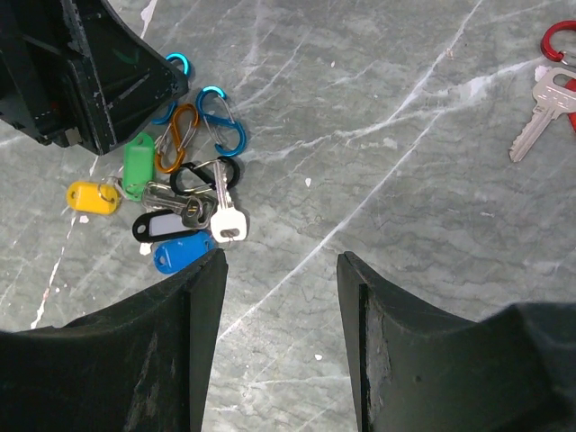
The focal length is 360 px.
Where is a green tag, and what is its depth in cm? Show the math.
Position in the image: (139, 150)
Edge pixels: (124, 165), (153, 167)
Size in pixels = √((153 - 124)² + (167 - 165)²) = 29 px
True size ≈ 2.2 cm
Distance from the camera = focal length × true size / size in pixels = 360 × 2.2 / 29 = 27.3 cm
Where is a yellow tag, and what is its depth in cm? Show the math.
Position in the image: (83, 197)
Edge pixels: (91, 212), (94, 183)
Size in pixels = √((94 - 91)² + (212 - 183)²) = 29 px
True size ≈ 2.2 cm
Distance from the camera = focal length × true size / size in pixels = 360 × 2.2 / 29 = 27.3 cm
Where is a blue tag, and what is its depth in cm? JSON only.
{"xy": [176, 254], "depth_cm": 23.9}
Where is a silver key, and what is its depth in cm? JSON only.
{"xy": [554, 99], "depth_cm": 18.5}
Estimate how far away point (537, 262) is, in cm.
18.7
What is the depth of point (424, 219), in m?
0.203
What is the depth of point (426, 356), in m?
0.053
